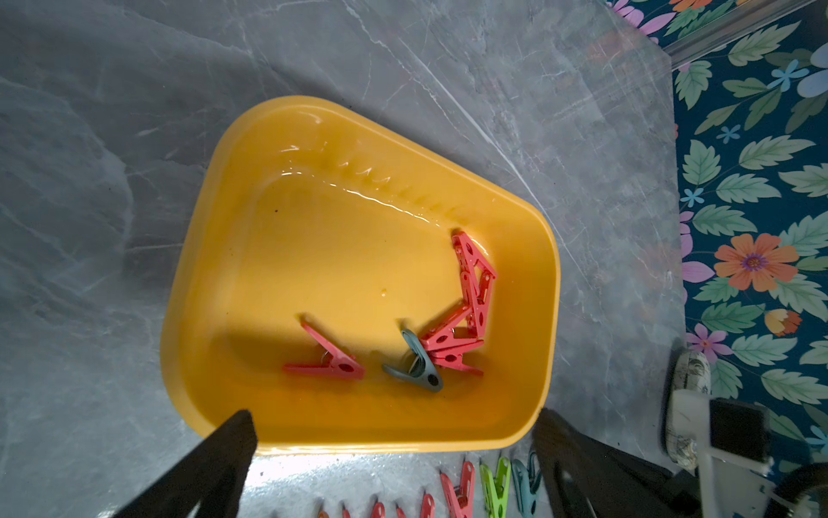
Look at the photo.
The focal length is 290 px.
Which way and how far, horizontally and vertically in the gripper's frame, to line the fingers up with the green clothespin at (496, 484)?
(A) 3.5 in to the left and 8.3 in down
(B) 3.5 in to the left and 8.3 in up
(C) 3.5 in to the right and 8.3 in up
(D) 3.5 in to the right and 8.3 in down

D

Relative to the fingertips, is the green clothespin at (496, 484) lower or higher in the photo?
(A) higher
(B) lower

B

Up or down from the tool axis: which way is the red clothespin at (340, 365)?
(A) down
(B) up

A

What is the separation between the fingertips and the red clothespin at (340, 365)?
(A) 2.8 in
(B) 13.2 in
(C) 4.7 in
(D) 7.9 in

C

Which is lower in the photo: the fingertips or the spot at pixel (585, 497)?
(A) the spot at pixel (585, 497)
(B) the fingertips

A

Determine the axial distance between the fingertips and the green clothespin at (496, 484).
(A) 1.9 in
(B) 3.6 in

B

